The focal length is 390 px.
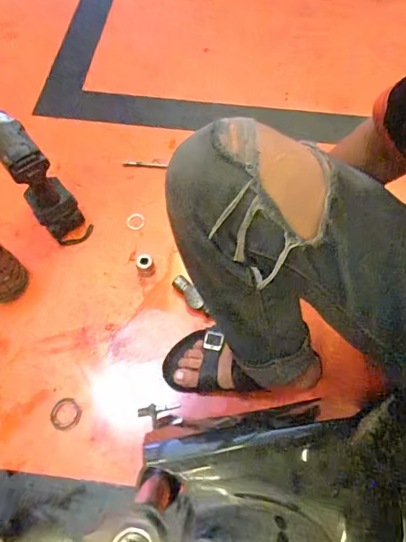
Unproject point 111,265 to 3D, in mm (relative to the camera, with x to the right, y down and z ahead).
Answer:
(-191, -14, 804)

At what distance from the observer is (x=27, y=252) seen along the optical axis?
81.0 centimetres

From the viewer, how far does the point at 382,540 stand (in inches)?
13.07

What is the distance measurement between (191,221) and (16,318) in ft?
1.852

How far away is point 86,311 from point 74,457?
9.79 inches

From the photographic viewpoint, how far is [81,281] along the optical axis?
0.787 meters

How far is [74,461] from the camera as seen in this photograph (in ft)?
2.179

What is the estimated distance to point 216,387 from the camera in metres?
0.684

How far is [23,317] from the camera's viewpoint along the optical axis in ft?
2.510

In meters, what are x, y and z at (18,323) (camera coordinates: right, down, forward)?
(-0.357, 0.098, 0.761)

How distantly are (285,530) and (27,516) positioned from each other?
0.536 meters

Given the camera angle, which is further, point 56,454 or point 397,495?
point 56,454

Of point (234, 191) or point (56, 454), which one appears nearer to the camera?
point (234, 191)

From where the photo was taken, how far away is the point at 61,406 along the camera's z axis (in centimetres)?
69.7

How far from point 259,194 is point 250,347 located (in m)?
0.295

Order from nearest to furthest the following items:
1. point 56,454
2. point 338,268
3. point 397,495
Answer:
point 397,495
point 338,268
point 56,454

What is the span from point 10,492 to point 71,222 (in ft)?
1.578

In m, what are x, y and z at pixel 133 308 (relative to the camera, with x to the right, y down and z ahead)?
(-0.136, 0.071, 0.762)

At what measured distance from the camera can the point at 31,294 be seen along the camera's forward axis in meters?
0.779

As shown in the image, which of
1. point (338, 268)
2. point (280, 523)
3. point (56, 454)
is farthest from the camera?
point (56, 454)

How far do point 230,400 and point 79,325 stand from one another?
31.5 cm

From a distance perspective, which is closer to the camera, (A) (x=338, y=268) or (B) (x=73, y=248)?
(A) (x=338, y=268)

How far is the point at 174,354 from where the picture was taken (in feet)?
2.365
